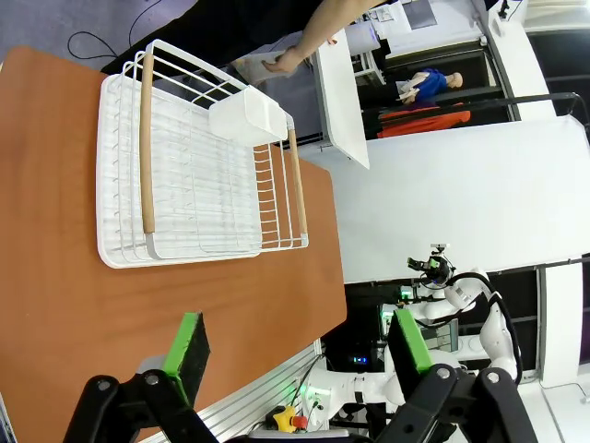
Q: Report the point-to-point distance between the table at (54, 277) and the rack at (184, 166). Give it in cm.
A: 32.5
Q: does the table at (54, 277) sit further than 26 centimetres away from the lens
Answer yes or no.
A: yes
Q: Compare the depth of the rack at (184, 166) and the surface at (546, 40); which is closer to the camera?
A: rack at (184, 166)
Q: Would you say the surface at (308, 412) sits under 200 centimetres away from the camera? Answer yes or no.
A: yes
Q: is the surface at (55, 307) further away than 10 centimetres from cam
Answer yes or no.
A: yes
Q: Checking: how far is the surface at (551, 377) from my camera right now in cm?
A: 290.3
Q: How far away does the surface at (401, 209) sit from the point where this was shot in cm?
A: 189.3
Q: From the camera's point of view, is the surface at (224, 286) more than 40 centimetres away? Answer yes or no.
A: yes
